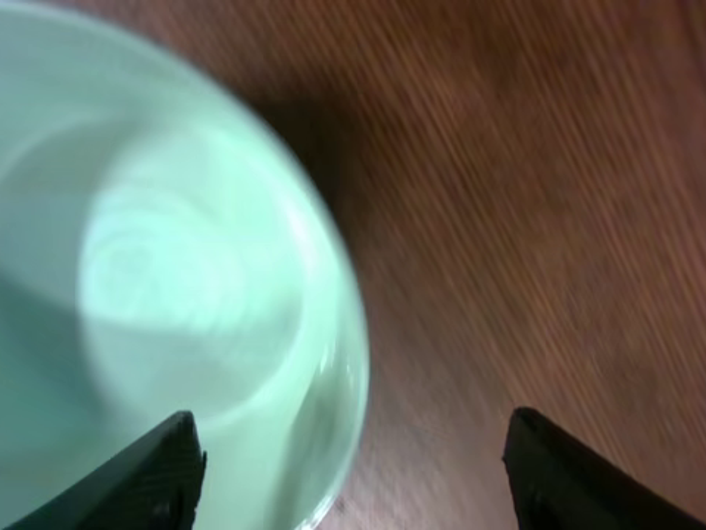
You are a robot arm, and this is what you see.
the pale green bowl at (109, 265) camera distance (centimeters) ... 13
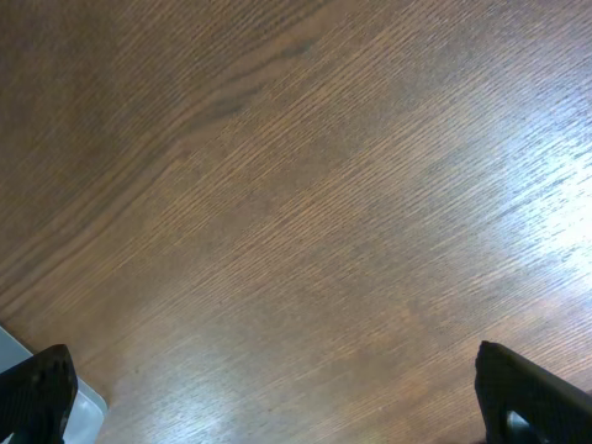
the spot at (561, 180) camera distance (centimeters) ... 25
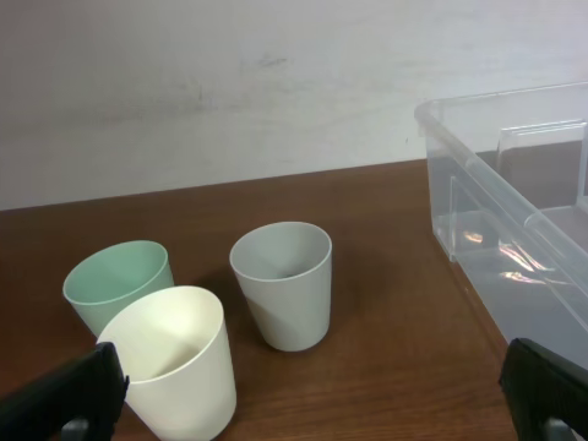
the spot at (41, 235) camera distance (centimeters) ... 58
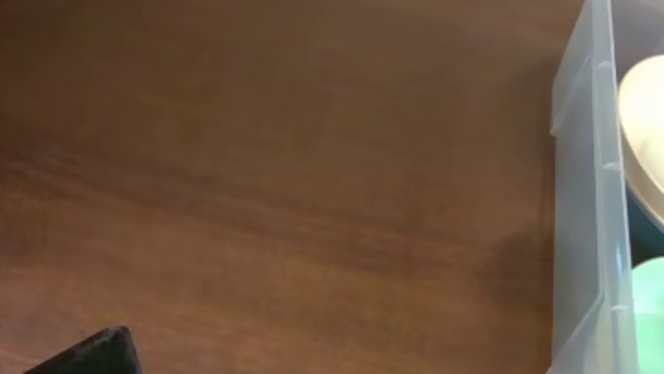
the spot at (141, 175) camera distance (centimeters) ... 42
